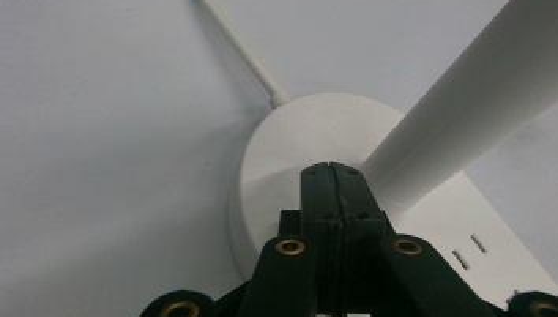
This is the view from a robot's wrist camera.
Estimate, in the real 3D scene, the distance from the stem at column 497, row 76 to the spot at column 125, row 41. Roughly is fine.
Approximately 16 cm.
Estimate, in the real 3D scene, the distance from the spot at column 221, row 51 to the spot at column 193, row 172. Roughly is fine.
Approximately 7 cm.
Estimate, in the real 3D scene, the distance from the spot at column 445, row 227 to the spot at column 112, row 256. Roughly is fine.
Approximately 12 cm.
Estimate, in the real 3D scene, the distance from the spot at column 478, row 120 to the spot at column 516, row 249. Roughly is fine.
Approximately 9 cm.
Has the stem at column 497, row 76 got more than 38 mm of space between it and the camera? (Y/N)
Y
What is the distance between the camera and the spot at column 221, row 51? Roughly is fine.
I'd estimate 19 cm.
